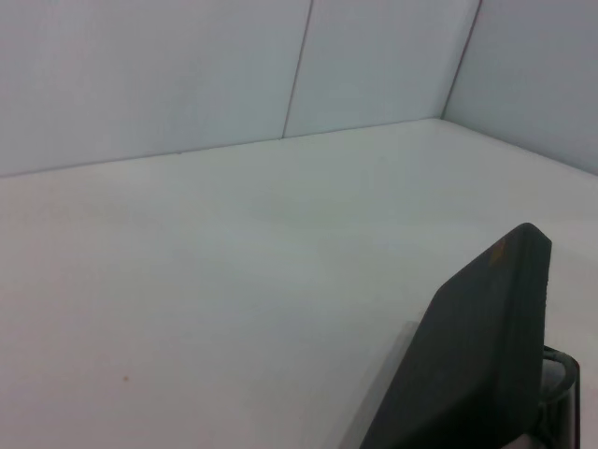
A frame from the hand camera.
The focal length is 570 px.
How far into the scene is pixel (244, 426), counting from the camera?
~231mm.

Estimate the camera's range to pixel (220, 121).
~508mm.

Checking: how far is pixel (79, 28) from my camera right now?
~368mm.

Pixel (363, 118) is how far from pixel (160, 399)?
~529mm.

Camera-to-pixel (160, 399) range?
~234mm.

